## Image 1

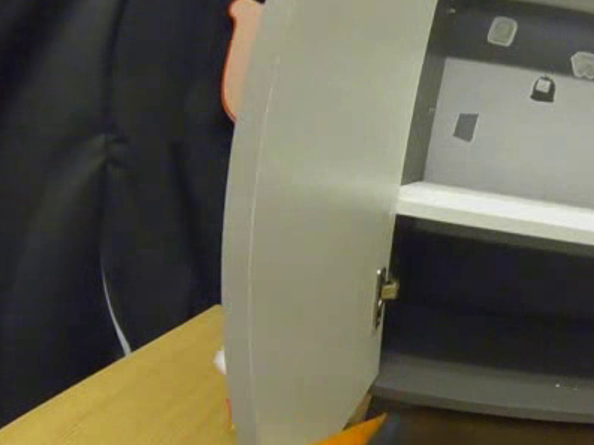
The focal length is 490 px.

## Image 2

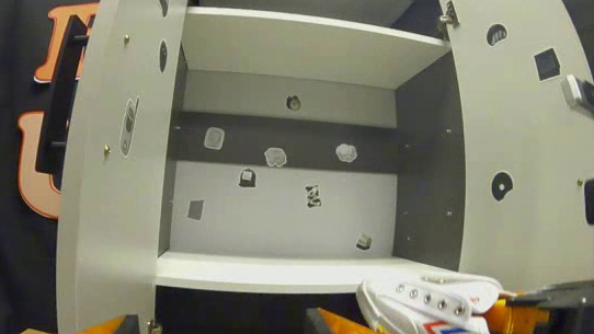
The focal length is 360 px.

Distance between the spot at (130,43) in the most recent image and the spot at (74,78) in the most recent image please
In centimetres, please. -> 5.6
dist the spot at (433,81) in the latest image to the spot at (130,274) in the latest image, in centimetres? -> 60.6
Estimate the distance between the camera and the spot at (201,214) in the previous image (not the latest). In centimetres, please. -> 103.9
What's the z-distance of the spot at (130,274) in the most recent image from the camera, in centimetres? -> 27.6
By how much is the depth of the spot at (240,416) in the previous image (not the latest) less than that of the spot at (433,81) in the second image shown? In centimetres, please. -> 40.9
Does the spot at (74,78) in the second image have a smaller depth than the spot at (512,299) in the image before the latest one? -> Yes.
